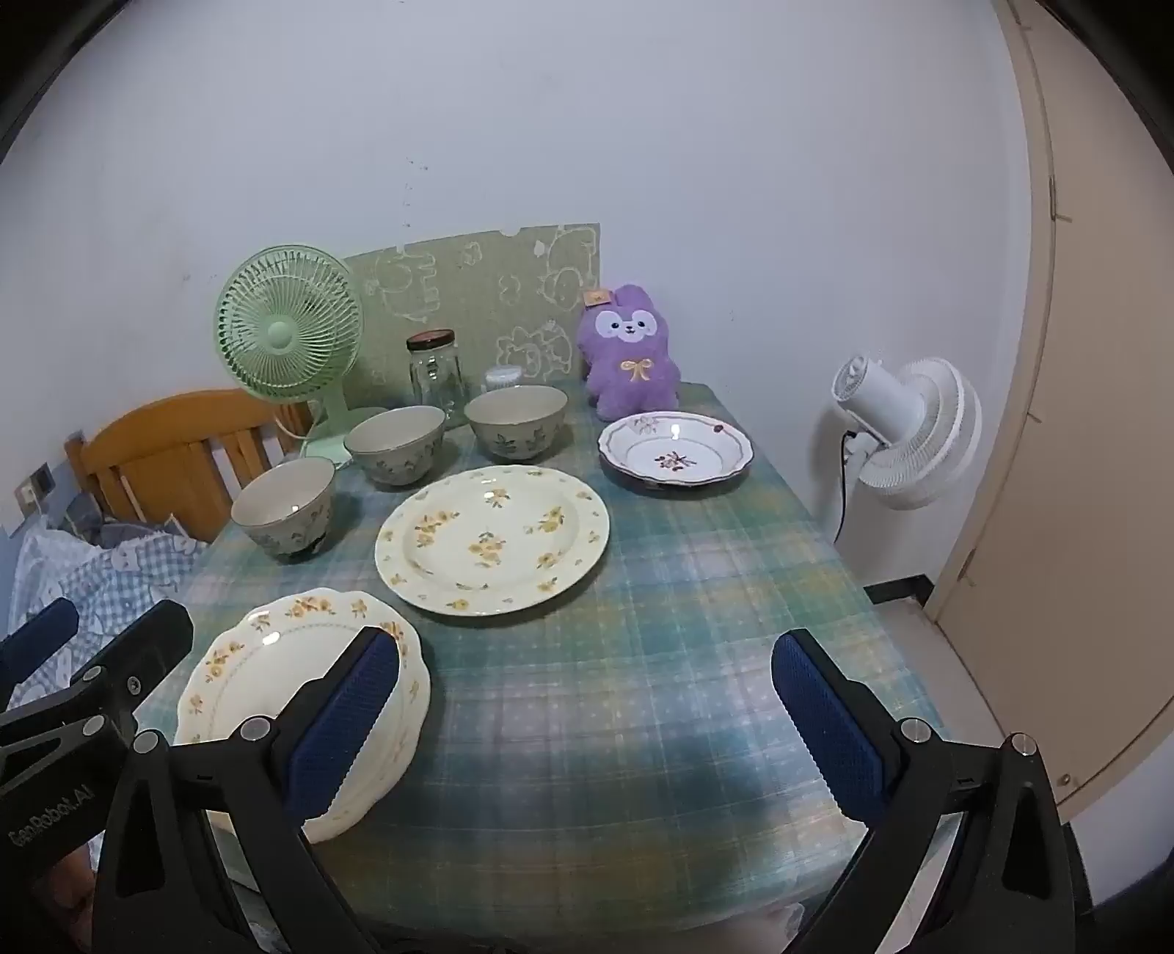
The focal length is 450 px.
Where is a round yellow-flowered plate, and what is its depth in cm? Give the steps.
Location: (486, 541)
Endpoints: (378, 570), (606, 510)
Span in pixels = sqrt((606 - 378)**2 + (570 - 510)**2) = 236 px
Real span ~ 20.5 cm
Distance = focal length * real span / span in pixels = 450 * 20.5 / 236 = 39.1 cm
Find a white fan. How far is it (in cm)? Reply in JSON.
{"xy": [919, 415], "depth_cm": 59.9}
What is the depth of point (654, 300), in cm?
69.2
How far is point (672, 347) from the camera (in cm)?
74.0
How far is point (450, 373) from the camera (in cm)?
60.5
